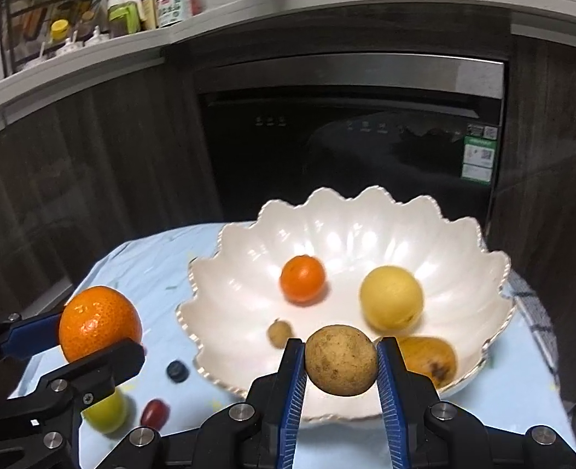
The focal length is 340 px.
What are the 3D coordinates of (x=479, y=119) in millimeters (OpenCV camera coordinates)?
(243, -156, 372)

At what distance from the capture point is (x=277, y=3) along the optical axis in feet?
1.393

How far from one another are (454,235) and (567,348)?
1.328 ft

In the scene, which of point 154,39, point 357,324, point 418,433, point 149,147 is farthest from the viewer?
point 149,147

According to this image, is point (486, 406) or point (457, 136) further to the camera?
point (457, 136)

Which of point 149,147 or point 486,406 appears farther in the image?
point 149,147

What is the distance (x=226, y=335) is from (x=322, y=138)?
37.5 centimetres

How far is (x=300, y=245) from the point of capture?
38.2 cm

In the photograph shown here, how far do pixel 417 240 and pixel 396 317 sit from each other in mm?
122

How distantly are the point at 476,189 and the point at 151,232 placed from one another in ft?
2.119

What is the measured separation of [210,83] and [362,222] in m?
0.460

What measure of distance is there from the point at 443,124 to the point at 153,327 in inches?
17.39

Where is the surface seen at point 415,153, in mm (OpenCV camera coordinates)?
(182, -121, 458)

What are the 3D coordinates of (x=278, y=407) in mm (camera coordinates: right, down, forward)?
(-4, 44, 78)

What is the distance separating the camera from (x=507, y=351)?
23.2cm

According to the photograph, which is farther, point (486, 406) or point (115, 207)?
point (115, 207)

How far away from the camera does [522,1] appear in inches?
9.37

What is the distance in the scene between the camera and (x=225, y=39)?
0.551 m

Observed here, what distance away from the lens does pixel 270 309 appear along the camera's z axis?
1.093 feet

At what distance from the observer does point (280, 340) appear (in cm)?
28.2

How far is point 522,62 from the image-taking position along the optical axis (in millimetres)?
297

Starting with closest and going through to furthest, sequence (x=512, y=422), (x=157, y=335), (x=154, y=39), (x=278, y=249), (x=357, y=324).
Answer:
(x=512, y=422)
(x=357, y=324)
(x=157, y=335)
(x=278, y=249)
(x=154, y=39)

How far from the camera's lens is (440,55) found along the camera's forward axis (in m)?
0.360
